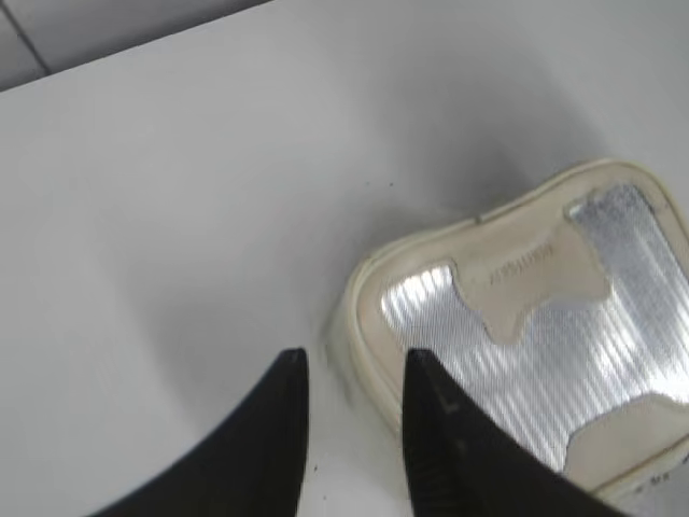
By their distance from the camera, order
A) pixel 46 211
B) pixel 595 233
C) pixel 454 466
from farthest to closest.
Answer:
pixel 46 211 → pixel 595 233 → pixel 454 466

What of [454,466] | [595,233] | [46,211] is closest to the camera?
[454,466]

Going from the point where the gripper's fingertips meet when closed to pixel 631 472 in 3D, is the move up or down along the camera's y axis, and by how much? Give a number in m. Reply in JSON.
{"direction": "down", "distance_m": 0.074}

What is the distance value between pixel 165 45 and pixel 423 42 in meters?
0.220

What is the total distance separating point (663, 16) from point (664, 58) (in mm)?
48

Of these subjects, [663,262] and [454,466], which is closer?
[454,466]

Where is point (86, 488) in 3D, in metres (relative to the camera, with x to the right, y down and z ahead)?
(-0.157, 0.151, 0.326)

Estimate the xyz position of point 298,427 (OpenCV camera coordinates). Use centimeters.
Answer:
(-0.9, 3.5, 10.0)

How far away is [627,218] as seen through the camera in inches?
11.15

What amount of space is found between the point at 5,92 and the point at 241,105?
7.09 inches

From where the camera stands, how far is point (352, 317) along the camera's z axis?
0.248 metres

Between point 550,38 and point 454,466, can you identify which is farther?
point 550,38

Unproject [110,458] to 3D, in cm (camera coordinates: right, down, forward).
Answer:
(-14.6, 13.6, 33.4)

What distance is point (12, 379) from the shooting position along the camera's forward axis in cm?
34.3

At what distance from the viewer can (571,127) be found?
1.485 feet

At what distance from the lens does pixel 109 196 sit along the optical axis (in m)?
0.394

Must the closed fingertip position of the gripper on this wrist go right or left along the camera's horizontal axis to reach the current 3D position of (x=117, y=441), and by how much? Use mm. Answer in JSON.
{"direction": "left", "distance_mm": 146}

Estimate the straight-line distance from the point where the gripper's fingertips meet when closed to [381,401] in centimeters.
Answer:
12.0

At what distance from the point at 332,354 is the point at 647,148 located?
0.320 m

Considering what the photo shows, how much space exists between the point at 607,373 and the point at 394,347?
107 millimetres

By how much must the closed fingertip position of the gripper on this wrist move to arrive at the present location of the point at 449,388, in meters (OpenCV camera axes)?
(0.017, -0.005, -0.023)

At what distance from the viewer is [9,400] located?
339mm

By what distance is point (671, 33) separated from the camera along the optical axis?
494 millimetres

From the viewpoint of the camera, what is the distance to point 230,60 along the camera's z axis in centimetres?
44.7

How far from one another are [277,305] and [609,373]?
8.50 inches

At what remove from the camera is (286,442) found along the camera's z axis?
0.287 feet

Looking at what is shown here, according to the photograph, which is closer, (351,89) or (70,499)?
(70,499)
